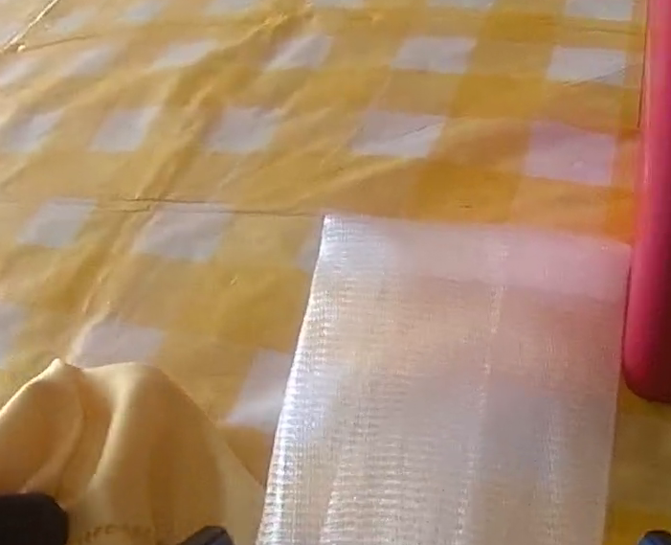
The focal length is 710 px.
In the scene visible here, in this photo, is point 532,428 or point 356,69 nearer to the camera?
point 532,428

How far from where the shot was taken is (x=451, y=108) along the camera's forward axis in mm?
270

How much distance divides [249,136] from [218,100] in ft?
0.12

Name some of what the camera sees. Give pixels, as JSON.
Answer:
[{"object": "mesh cloth", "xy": [449, 471]}]

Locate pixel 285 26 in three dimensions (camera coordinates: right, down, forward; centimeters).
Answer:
(-2.7, -12.2, 34.2)

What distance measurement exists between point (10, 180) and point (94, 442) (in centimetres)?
18.5

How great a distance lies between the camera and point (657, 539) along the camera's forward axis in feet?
0.37

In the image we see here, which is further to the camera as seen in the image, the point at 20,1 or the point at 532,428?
the point at 20,1

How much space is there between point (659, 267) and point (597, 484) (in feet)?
0.18

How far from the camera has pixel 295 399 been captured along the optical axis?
20.1 cm

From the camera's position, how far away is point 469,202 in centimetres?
23.5

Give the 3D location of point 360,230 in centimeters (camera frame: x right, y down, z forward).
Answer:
(0.8, -1.4, 23.8)

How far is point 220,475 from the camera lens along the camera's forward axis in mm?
189

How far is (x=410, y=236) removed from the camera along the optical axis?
23.1 centimetres

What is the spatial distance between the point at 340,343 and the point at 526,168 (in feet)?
0.30

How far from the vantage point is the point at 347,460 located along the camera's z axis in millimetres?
183

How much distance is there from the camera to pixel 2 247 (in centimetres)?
28.5

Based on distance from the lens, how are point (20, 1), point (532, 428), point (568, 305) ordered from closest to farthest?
point (532, 428) < point (568, 305) < point (20, 1)
